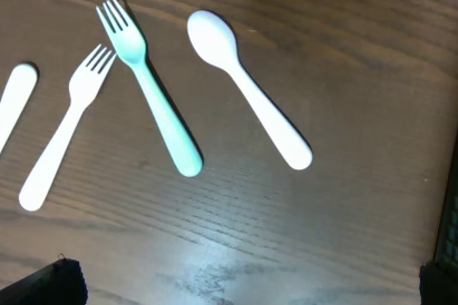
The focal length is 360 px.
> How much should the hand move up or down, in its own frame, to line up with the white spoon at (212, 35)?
2.7 cm up
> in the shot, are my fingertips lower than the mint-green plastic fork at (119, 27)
yes
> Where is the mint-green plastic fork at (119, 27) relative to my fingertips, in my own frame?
10.9 cm to the left / 3.3 cm up / 25.0 cm forward
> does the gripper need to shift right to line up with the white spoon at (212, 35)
no
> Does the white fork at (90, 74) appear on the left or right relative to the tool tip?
left
